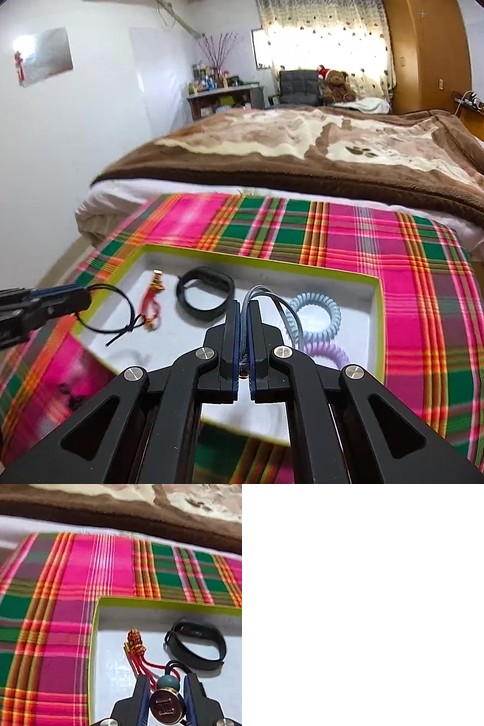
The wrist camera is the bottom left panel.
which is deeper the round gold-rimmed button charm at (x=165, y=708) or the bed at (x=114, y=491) The bed.
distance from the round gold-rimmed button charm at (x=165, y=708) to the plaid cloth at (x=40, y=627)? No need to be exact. ~161 mm.
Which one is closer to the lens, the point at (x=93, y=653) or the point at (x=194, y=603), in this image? The point at (x=93, y=653).
